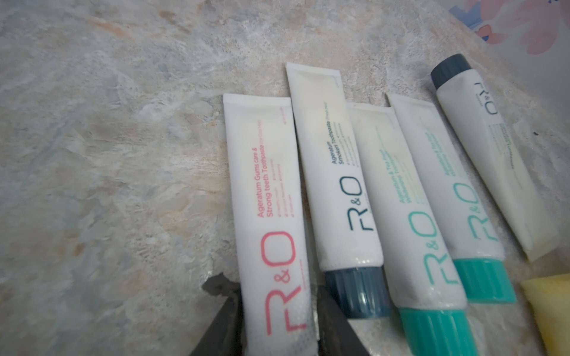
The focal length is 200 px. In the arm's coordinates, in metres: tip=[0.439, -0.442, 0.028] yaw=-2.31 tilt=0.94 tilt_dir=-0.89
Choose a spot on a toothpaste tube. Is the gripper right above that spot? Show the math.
Toothpaste tube: pixel (265, 185)
Going straight down, the gripper lands at: (282, 291)
Gap right in the picture ~ -0.011 m
Gap up in the picture ~ 0.047 m
Picture right, in the arm's axes = (cos(yaw), sin(yaw)) = (cos(-2.31), sin(-2.31)) = (-0.674, -0.739)
Picture up, in the arm's axes = (-sin(yaw), cos(yaw)) = (0.739, -0.674)
Move = gap right * picture right + gap up * picture up = -0.011 * (-0.674, -0.739) + 0.047 * (0.739, -0.674) = (0.042, -0.024) m
New position = tip + move = (0.439, -0.442) + (0.042, -0.024) = (0.481, -0.466) m
Distance to move = sqrt(0.042**2 + (-0.024)**2) = 0.048 m
Lined up (within 0.02 m)? 0.048 >= 0.02, so no
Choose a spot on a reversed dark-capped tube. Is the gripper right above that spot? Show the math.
Reversed dark-capped tube: pixel (481, 148)
Going straight down, the gripper lands at: (282, 291)
Gap right in the picture ~ 0.173 m
Gap up in the picture ~ 0.098 m
Picture right, in the arm's axes = (cos(yaw), sin(yaw)) = (cos(-2.31), sin(-2.31)) = (-0.674, -0.739)
Picture up, in the arm's axes = (-sin(yaw), cos(yaw)) = (0.739, -0.674)
Move = gap right * picture right + gap up * picture up = 0.173 * (-0.674, -0.739) + 0.098 * (0.739, -0.674) = (-0.044, -0.194) m
New position = tip + move = (0.439, -0.442) + (-0.044, -0.194) = (0.395, -0.636) m
Distance to move = sqrt((-0.044)**2 + (-0.194)**2) = 0.199 m
Lined up (within 0.02 m)? 0.199 >= 0.02, so no
